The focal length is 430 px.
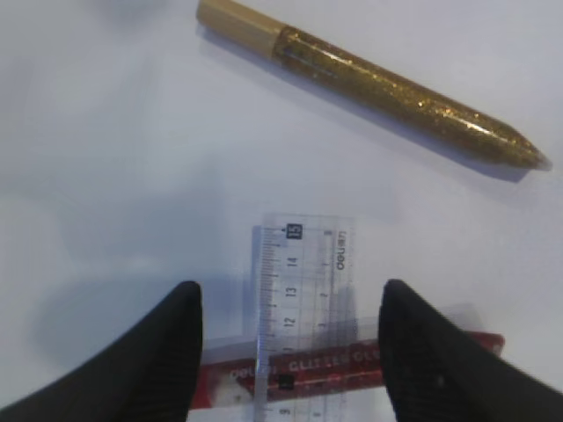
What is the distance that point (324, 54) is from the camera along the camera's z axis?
0.496ft

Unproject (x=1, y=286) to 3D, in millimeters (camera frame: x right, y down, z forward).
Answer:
(-112, 36, 174)

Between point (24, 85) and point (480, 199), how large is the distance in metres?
0.182

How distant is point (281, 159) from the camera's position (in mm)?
163

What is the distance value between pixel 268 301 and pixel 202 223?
1.62 inches

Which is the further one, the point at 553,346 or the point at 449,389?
the point at 553,346

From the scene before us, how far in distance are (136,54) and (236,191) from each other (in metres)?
0.067

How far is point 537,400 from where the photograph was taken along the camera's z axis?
0.066 m

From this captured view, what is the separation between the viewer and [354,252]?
15.8 cm

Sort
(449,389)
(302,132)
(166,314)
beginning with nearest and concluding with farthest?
(449,389), (166,314), (302,132)

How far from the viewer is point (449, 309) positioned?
0.504 feet

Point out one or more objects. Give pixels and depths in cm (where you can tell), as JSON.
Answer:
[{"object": "red glue pen", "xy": [352, 367], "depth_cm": 14.6}, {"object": "white table", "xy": [106, 157], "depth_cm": 17.1}, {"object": "clear ruler", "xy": [301, 298]}, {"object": "gold glue pen", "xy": [378, 83], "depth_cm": 14.9}]

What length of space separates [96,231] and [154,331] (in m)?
0.093

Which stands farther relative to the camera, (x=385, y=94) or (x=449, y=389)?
(x=385, y=94)

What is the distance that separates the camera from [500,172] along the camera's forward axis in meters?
0.154

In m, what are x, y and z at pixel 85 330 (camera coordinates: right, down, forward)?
(-0.076, 0.052, 0.169)

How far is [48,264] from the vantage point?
0.564 feet

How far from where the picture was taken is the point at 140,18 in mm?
172
